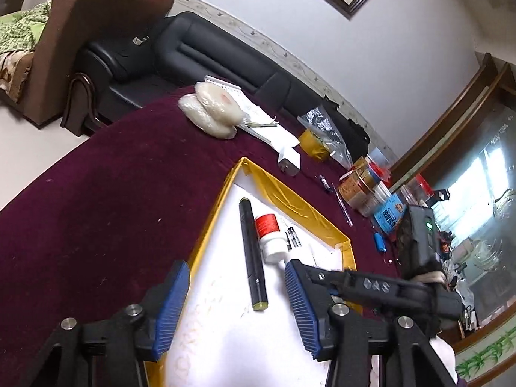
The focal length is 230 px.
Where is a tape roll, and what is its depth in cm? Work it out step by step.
Position in the image: (314, 145)
Opposite edges: (300, 134), (325, 159)
Span in pixels = √((325 - 300)² + (159 - 134)²) = 35 px
Actual span ≈ 10.6 cm
Distance = focal length · actual span / span in pixels = 230 · 10.6 / 35 = 69.7 cm
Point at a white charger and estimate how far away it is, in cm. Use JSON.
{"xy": [290, 164], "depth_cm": 45.5}
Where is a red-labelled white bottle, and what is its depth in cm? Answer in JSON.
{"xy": [269, 235], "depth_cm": 25.6}
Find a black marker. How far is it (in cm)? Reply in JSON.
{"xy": [252, 252], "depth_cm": 24.5}
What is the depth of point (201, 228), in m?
0.24
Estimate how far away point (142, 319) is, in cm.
6.9
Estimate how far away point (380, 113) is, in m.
1.54
